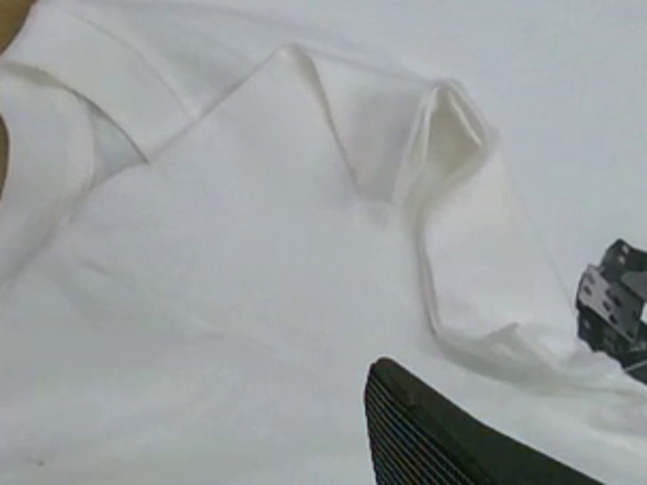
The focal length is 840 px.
From the viewpoint of this photo, the surface at (432, 327) is 310 millimetres away.
From the lens, the surface at (428, 257) is about 312 millimetres away.
Looking through the camera, the surface at (361, 351) is about 300 millimetres away.
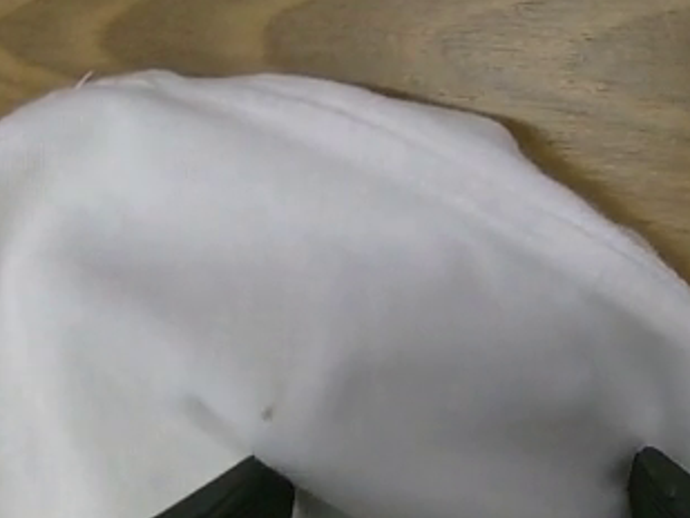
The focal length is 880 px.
From the viewpoint of this photo, the surface at (514, 206) is 135 millimetres away.
From the lens, the surface at (365, 253) is about 141 millimetres away.
Looking through the camera, the surface at (177, 320) is about 150 millimetres away.
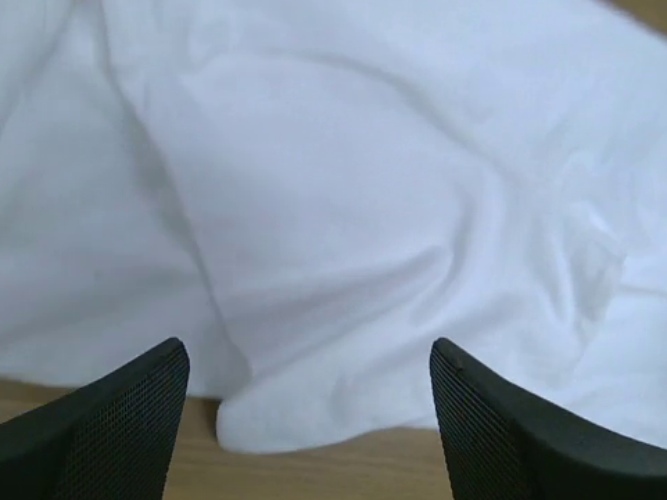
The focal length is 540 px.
From the viewpoint of this photo, the surface at (83, 122) is 168 millimetres away.
From the lens, the surface at (648, 277) is about 281 millimetres away.
Looking through the camera, the surface at (287, 118) is about 193 millimetres away.
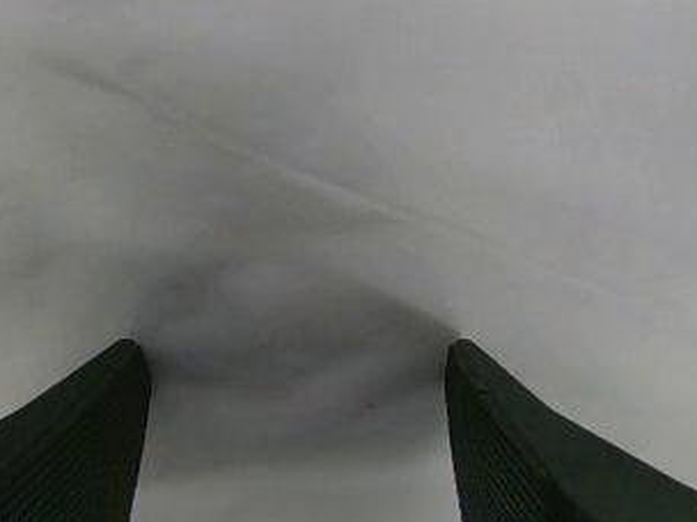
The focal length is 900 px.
From the viewpoint of this photo, the surface at (633, 33) is 140 millimetres away.
From the lens, the surface at (85, 33) is about 127 millimetres away.
Looking through the camera, the surface at (549, 58) is about 140 millimetres away.
